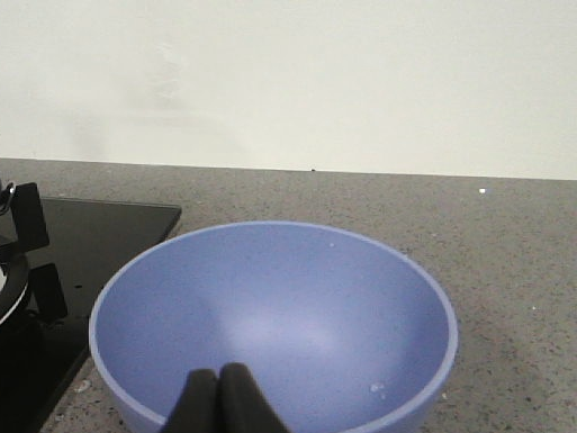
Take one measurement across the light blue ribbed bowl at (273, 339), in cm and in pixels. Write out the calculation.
Real span ≈ 14.0 cm
Opposite edges: (92, 309), (448, 377)
Span in the image = √((448 - 92)² + (377 - 309)²) = 362 px
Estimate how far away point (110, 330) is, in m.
0.237
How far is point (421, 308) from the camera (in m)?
0.243
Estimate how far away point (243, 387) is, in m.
0.101
